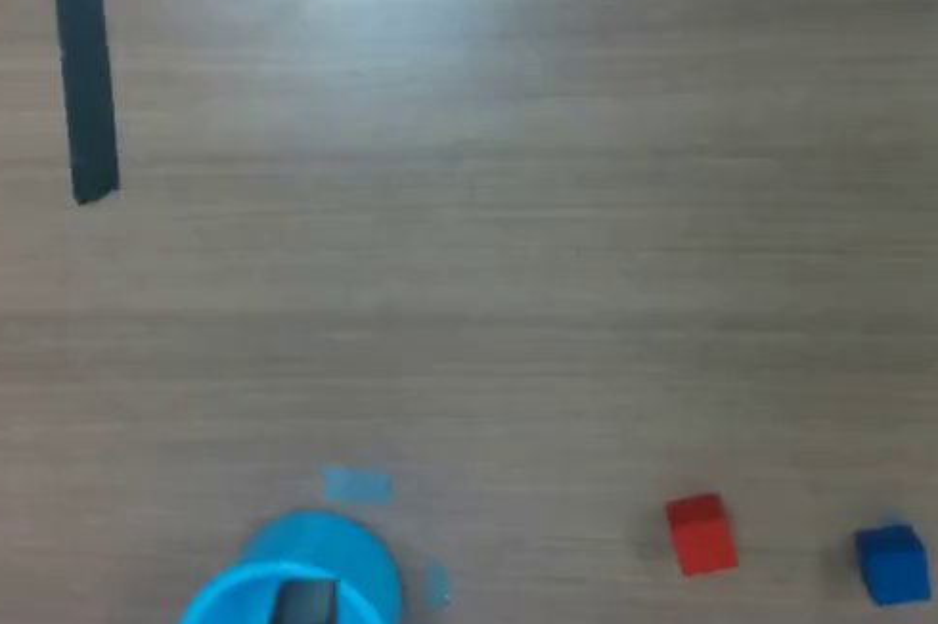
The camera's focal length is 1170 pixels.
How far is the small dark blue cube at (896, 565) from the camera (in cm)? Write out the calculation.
Actual size ≈ 2.8 cm
Edges: (862, 571), (926, 560)
Size in the image = sqrt((926 - 862)^2 + (571 - 560)^2) = 65 px
Depth = focal length * actual size / size in the image = 1170 * 2.8 / 65 = 50.4 cm
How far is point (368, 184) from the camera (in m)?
0.551
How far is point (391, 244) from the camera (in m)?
0.555
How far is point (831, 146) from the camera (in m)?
0.524
